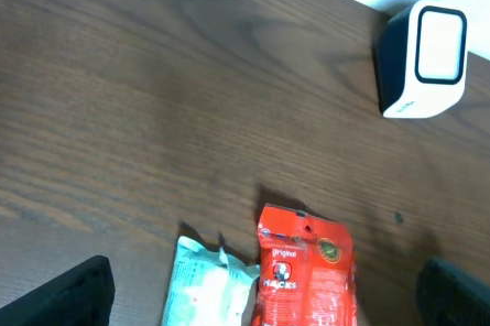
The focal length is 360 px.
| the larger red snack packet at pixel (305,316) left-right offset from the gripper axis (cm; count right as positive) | +4 |
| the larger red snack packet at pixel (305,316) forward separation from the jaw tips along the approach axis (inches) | 6 |
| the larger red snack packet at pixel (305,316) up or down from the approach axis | down |
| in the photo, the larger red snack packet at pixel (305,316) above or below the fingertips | below |
